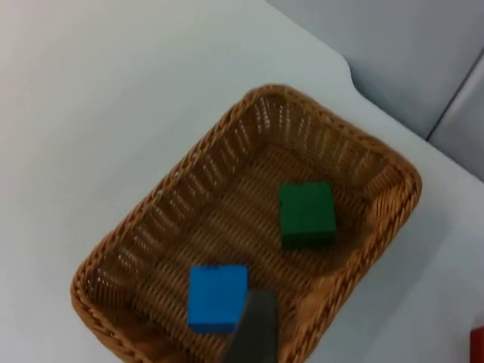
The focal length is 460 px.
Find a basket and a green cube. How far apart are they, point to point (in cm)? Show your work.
Basket: at (168, 188), depth ≈ 42.8 cm
Green cube: at (308, 215), depth ≈ 41.2 cm
Offset in the image plane ≈ 13.0 cm
Depth offset = 42.8 - 41.2 = 1.6 cm
Total distance = √(offset in the image plane² + depth offset²) = √(13.0² + 1.6²) = 13.1 cm
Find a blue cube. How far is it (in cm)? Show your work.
Position in the image: (217, 297)
Edge pixels: (217, 265), (217, 333)
Size in the image = 333 - 265 = 68 px
True size ≈ 6.0 cm
Distance = focal length · true size / size in the image = 460 · 6.0 / 68 = 40.6 cm
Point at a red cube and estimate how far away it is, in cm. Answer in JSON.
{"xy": [478, 344], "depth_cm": 39.9}
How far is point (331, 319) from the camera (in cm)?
37.3
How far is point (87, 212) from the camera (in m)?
0.49
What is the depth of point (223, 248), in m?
0.46
